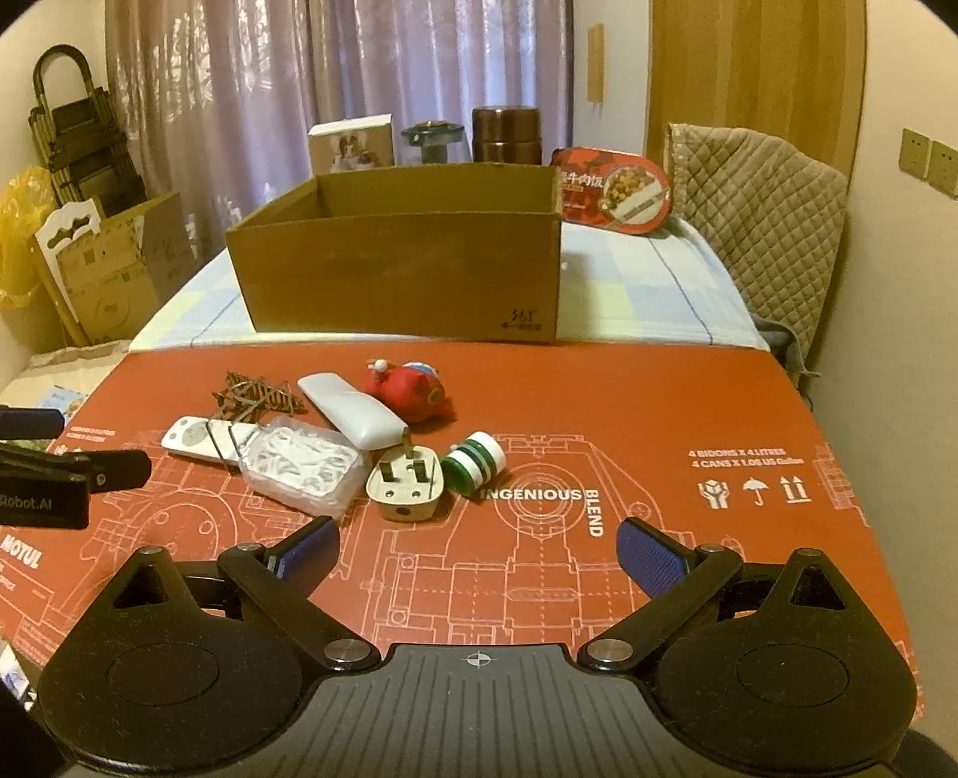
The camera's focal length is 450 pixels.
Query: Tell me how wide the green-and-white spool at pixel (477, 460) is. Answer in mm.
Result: approx. 42 millimeters
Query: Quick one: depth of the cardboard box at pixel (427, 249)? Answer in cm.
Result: approx. 36.4 centimeters
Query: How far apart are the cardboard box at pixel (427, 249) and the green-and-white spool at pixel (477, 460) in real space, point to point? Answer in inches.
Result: approx. 7.7 inches
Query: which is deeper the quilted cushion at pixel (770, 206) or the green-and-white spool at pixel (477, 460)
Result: the quilted cushion
